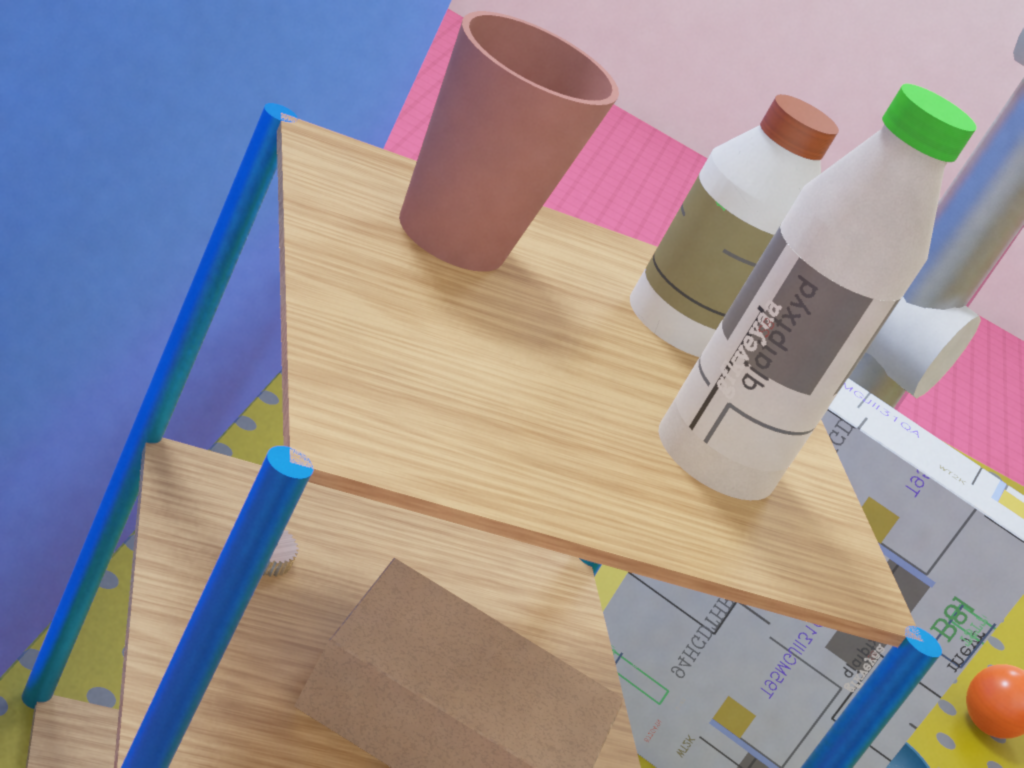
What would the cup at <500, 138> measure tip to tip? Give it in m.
Approximately 0.11m.
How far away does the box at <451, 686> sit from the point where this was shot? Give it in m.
Close to 0.72m.
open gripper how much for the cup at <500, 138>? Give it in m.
I'd put it at 0.06m.
